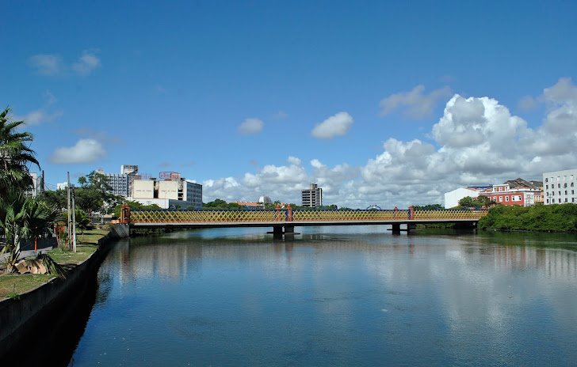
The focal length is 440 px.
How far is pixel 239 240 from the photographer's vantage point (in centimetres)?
6831

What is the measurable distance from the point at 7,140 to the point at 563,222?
82070mm

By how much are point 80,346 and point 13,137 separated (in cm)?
1615

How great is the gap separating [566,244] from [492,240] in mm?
11055

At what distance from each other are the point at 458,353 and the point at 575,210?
74805 millimetres

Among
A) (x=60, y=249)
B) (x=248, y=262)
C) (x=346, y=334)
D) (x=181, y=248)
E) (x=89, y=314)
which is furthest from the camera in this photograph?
(x=181, y=248)

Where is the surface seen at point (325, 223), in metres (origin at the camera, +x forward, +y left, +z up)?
(73.25, -6.09, -6.61)

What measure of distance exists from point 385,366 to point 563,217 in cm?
7725

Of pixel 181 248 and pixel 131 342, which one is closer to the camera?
pixel 131 342

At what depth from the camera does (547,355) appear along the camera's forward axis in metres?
14.8

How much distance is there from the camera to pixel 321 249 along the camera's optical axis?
51.1 metres

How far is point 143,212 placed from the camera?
2808 inches

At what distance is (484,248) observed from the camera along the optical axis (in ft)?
162

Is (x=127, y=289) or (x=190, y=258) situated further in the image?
(x=190, y=258)

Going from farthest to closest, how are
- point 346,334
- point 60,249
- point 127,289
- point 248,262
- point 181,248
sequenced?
1. point 181,248
2. point 248,262
3. point 60,249
4. point 127,289
5. point 346,334

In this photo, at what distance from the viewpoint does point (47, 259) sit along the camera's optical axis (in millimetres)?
19531

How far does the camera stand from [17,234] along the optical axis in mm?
20453

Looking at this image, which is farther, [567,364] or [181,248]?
[181,248]

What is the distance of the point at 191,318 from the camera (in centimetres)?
1952

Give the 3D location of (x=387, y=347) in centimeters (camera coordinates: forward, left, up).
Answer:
(1555, -349, -577)

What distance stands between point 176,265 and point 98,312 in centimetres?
1589

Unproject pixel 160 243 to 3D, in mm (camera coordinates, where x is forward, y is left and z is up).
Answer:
(59812, 17273, -8075)

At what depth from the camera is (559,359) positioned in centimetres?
1442
